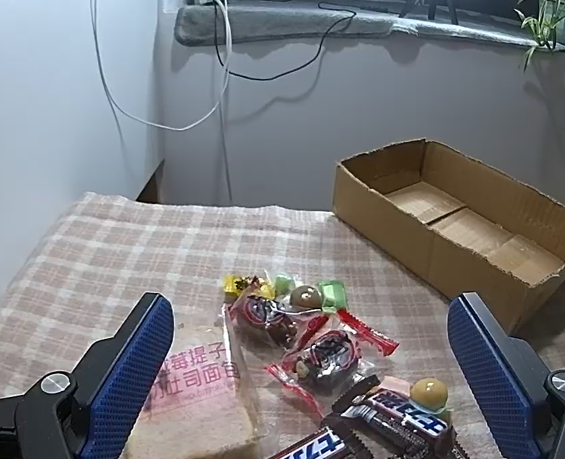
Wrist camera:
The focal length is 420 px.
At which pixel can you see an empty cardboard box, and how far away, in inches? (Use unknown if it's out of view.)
column 461, row 221, 18.3 in

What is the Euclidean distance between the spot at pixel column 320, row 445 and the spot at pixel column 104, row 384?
7.3 in

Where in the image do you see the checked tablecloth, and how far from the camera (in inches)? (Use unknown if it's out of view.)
column 157, row 251, 16.0 in

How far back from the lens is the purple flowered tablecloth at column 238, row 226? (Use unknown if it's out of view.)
unknown

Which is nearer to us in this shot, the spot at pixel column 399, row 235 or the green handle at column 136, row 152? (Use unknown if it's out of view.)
unknown

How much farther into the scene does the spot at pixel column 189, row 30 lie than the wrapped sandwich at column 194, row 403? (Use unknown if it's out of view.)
19.2 in

